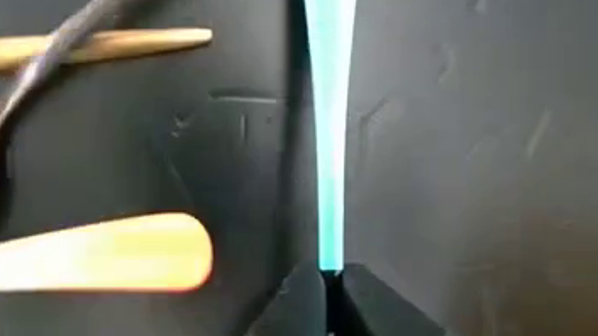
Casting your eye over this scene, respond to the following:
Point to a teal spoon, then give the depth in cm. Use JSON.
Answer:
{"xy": [327, 94], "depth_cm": 11.8}

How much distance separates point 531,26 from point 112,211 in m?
0.106

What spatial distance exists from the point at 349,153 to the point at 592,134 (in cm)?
6.2

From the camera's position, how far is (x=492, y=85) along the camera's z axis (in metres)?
0.134

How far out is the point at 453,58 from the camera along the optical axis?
13.1 cm

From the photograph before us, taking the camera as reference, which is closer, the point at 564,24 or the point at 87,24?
the point at 87,24

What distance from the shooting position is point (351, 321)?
0.083m

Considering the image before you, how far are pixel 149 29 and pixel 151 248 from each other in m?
0.047

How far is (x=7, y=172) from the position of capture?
11.4 centimetres

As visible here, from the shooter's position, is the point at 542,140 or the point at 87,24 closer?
the point at 87,24

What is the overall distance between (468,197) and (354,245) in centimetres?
3.0

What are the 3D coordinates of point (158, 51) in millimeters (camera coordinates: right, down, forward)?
(-30, -25, 118)

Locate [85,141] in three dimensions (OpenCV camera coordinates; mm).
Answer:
(-46, -6, 117)

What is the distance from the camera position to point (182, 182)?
0.122m

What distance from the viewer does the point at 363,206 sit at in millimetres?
131

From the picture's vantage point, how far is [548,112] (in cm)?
13.7

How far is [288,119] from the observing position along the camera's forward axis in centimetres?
12.5
